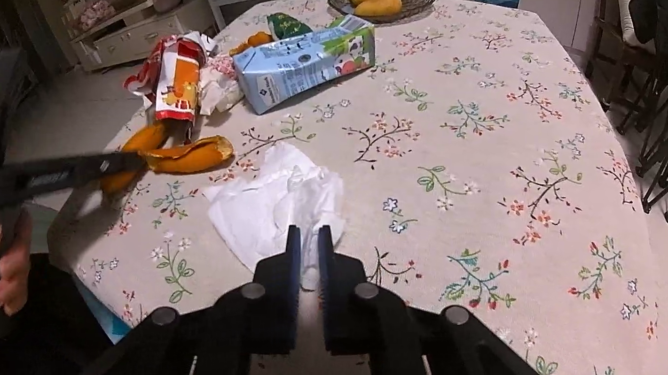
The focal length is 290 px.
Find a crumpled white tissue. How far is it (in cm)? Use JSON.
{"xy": [272, 202], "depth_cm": 16.3}
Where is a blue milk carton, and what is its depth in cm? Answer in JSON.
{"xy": [305, 66], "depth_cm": 21.9}
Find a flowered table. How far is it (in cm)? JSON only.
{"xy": [498, 141], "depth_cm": 16.9}
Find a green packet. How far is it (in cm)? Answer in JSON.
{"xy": [286, 26], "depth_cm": 28.2}
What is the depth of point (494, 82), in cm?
21.1
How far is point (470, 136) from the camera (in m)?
0.178
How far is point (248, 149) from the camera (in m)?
0.212
